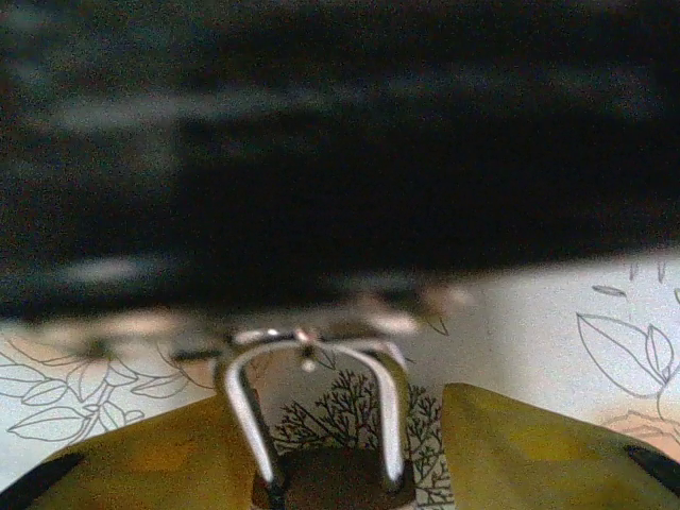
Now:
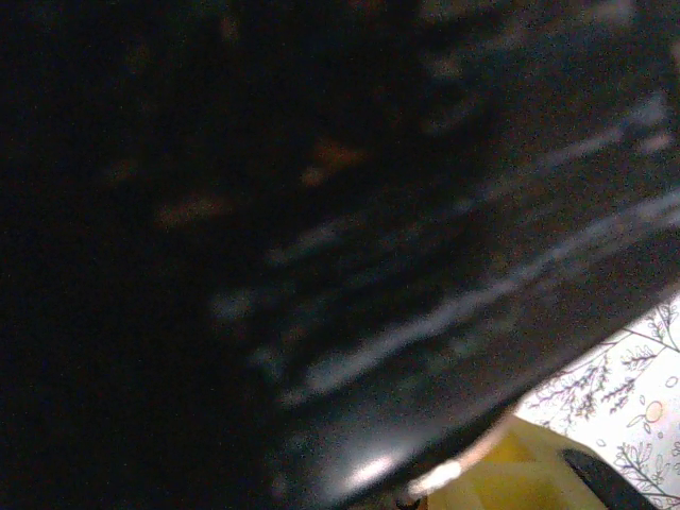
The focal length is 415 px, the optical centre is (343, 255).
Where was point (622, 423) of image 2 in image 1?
out of view
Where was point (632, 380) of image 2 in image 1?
out of view
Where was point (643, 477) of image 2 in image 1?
out of view
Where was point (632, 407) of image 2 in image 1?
out of view
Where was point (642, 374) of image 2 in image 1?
out of view
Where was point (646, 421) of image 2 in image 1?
out of view
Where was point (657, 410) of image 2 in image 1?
out of view
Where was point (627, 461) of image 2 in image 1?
out of view
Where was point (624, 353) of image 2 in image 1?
out of view
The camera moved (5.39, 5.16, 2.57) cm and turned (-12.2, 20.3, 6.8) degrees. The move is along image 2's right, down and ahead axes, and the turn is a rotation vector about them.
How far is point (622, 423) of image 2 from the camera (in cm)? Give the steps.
In image 1: out of view, so can't triangulate
Depth ≈ 15.3 cm
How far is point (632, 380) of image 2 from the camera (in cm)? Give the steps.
In image 1: out of view, so can't triangulate
Depth ≈ 15.2 cm
